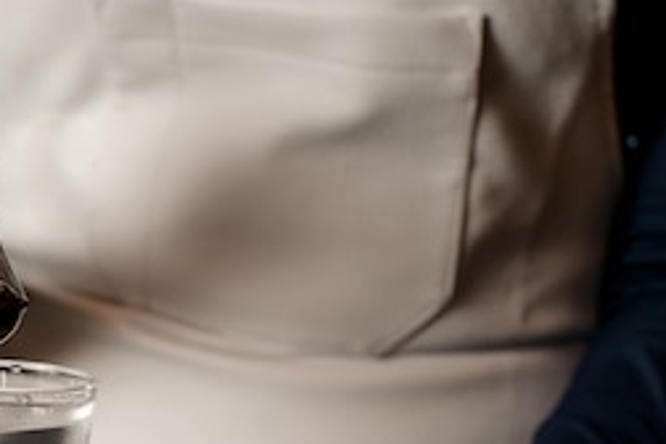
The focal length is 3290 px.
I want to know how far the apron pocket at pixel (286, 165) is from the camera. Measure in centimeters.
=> 133.1 cm
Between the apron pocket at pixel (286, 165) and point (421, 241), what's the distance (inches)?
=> 2.5 in
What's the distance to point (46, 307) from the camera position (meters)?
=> 1.394 m
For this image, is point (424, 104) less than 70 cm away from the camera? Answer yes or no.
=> no
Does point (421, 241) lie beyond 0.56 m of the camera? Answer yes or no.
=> yes
